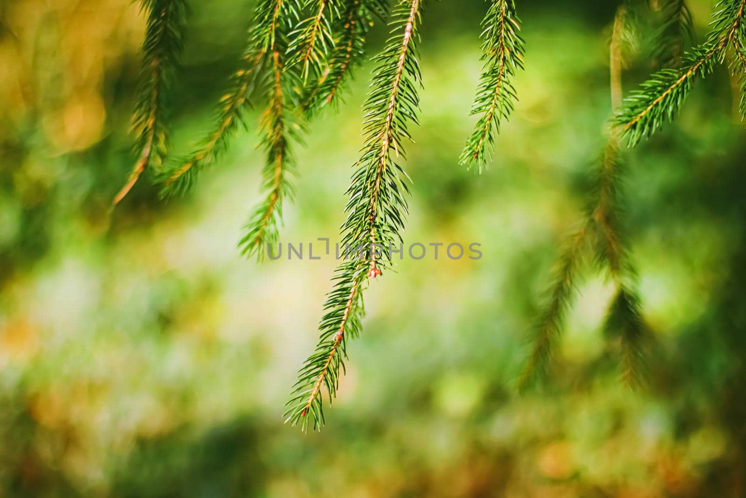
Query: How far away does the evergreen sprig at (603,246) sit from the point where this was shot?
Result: The camera is 38.7 centimetres from the evergreen sprig at (603,246).
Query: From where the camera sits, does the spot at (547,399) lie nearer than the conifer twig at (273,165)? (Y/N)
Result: N
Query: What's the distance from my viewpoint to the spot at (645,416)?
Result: It's roughly 42.8 centimetres from the lens.
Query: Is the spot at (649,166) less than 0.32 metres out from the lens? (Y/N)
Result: N
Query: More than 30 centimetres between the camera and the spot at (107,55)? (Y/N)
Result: Y
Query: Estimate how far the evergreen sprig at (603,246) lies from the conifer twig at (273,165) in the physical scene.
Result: roughly 25.5 centimetres
